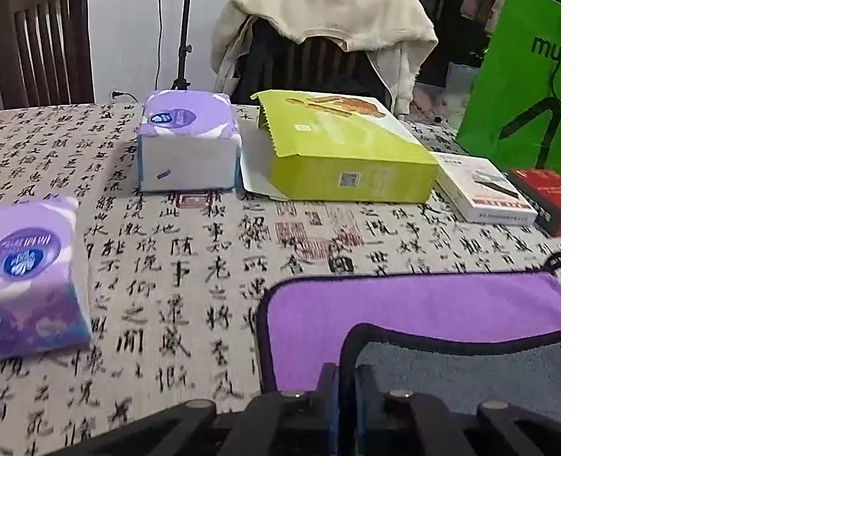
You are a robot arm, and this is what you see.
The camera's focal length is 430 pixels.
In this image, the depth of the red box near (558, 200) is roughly 440 mm.
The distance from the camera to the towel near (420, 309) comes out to 307 mm.
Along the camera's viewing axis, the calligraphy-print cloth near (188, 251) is 346 mm out.
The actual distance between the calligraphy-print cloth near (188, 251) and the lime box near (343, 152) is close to 175 mm.
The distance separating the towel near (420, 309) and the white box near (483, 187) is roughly 227 mm.
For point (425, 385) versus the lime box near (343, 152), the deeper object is the lime box near (343, 152).
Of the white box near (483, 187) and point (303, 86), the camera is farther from point (303, 86).
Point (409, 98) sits 1357 mm from the camera.
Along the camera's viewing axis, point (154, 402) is 229 mm out.
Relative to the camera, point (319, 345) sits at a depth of 271 mm.
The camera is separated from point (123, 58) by 1410 mm.
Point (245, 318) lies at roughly 292 mm from the camera.
